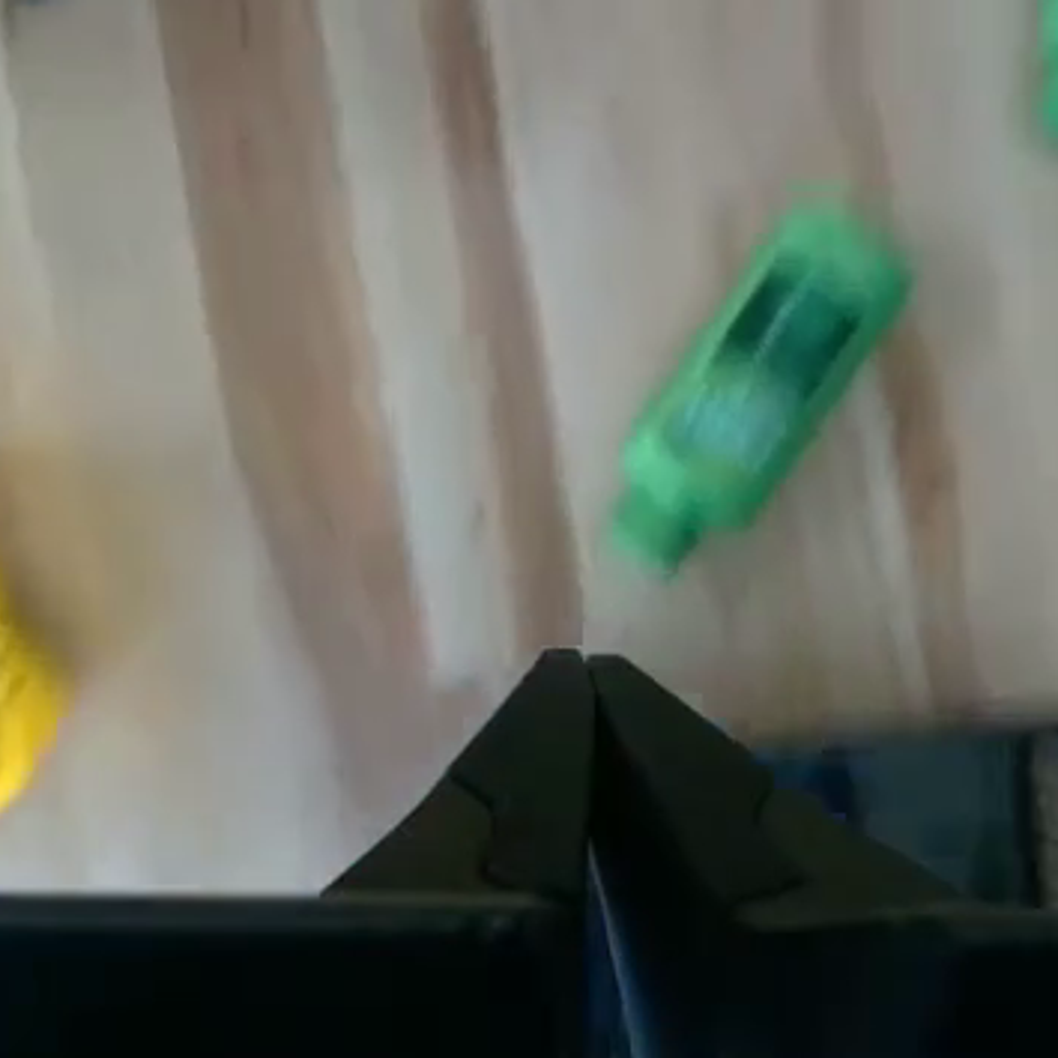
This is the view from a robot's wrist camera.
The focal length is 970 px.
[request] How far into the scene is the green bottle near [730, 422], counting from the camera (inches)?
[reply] Roughly 9.2 in
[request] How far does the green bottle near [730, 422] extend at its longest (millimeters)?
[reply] Roughly 97 mm
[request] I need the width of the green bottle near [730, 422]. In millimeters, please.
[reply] Roughly 38 mm
